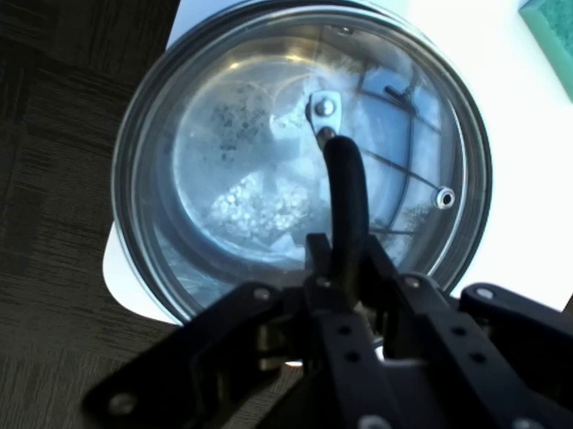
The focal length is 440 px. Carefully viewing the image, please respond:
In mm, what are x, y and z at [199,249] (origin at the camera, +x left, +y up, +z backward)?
(44, -18, -219)

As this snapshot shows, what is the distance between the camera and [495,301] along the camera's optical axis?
0.119m

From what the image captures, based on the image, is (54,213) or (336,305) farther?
(54,213)

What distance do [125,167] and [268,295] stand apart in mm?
107

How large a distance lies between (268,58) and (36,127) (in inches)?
30.63

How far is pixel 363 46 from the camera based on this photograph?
20.2 centimetres

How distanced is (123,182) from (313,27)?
110mm

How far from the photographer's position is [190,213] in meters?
0.221

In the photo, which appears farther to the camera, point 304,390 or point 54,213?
point 54,213

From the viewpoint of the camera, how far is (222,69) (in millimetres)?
201

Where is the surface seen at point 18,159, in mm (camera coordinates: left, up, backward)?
(521, 106, -824)

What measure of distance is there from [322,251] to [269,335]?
4.2cm

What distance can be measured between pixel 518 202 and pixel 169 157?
264 mm

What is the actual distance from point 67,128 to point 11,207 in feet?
0.647

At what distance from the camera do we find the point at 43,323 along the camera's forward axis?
0.917 m

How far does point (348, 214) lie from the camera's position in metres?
0.146

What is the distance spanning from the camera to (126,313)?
3.117ft

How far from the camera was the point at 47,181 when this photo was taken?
844 millimetres

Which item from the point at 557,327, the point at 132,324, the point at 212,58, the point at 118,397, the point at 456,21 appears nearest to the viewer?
the point at 118,397

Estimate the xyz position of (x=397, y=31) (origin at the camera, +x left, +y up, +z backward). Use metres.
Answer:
(-0.049, 0.081, -0.197)

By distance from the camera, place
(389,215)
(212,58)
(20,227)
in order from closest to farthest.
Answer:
1. (212,58)
2. (389,215)
3. (20,227)

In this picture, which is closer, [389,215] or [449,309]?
[449,309]

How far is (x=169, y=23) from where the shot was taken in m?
0.812
